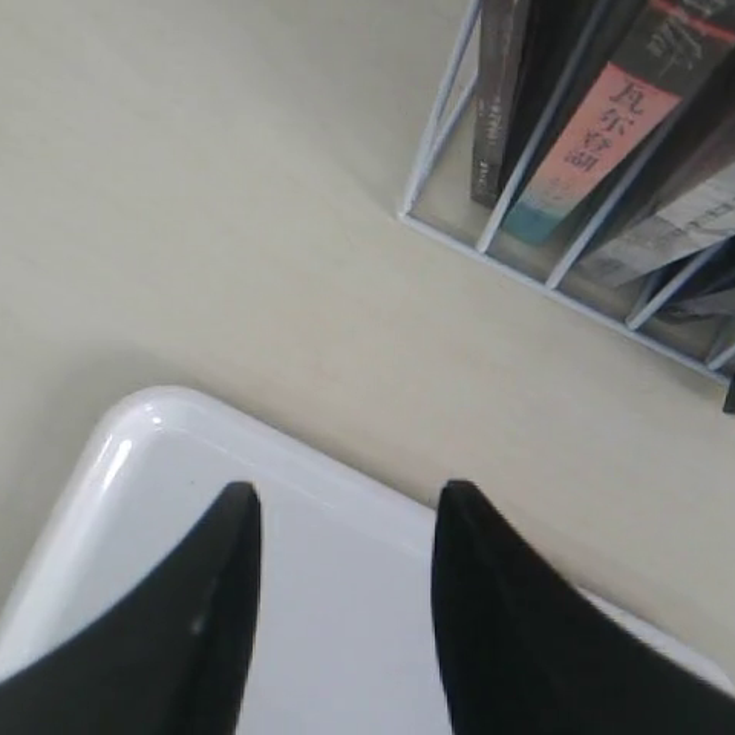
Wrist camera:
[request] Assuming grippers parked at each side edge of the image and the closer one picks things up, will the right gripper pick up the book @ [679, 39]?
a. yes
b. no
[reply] a.
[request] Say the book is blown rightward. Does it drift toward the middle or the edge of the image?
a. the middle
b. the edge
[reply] b.
